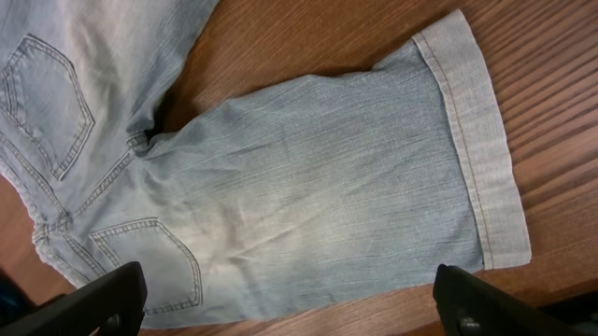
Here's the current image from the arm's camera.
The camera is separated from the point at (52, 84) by 33.3 cm.
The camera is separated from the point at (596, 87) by 19.9 cm.
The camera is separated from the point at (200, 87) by 28.3 cm.
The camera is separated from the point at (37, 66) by 33.2 cm.
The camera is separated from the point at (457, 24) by 20.9 cm.
